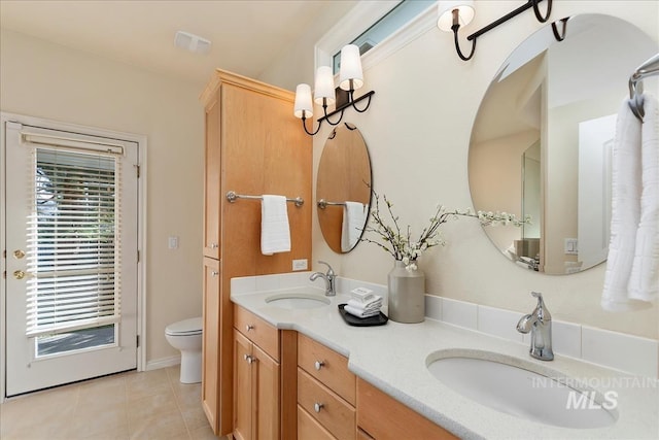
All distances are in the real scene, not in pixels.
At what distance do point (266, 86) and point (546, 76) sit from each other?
4.75ft

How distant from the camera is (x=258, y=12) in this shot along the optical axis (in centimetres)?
207

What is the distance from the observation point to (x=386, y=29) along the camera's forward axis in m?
1.69

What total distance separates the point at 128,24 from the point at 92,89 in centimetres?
70

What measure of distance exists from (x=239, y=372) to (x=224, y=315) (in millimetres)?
306

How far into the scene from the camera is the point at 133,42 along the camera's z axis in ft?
7.79

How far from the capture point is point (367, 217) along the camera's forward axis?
1.68 meters

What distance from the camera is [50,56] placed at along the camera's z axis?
2.38 meters

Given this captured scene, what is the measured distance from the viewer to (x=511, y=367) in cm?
91

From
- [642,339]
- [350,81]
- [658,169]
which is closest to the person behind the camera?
[658,169]

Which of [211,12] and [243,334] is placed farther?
[211,12]

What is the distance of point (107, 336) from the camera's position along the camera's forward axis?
2.59 metres

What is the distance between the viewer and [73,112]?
2455 millimetres

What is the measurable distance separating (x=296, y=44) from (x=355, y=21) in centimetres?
72

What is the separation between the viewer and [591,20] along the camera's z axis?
897 mm

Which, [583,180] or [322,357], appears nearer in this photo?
[583,180]

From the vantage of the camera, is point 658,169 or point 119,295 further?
point 119,295

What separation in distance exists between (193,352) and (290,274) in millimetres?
1214

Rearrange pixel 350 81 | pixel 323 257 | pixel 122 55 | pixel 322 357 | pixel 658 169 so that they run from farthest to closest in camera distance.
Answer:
pixel 122 55 > pixel 323 257 > pixel 350 81 > pixel 322 357 > pixel 658 169

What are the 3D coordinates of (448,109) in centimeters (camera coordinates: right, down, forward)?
(48, -45, 127)

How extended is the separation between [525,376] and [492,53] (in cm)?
107

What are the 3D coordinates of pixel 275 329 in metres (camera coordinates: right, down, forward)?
(-0.22, 0.45, 1.29)

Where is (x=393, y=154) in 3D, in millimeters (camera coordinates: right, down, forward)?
(312, -320, 1526)
